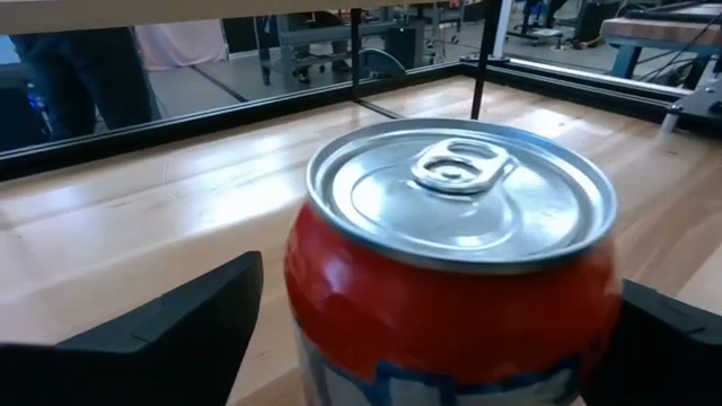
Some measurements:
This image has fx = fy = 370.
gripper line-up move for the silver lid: 0.007 m to the right, 0.035 m up
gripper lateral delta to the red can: 0.004 m to the right
